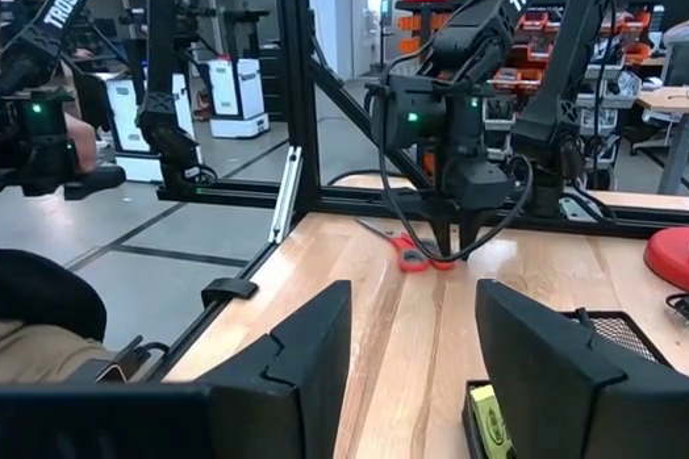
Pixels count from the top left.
- In the direction the gripper is pointing, how far off is the scissors?
- 38.5 cm
- Is the scissors to the gripper's left or to its right?
- right
